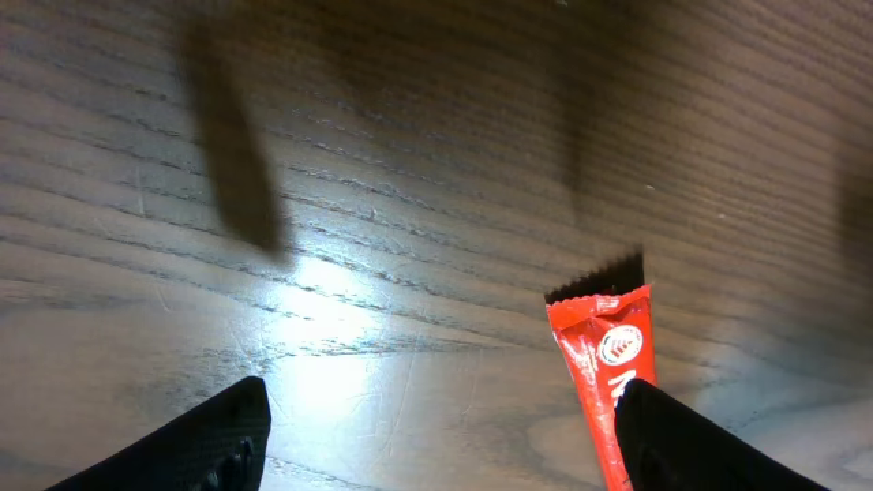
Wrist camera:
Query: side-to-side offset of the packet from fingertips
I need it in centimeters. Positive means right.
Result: +4.9
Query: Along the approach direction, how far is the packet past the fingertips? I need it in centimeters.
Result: 4.6
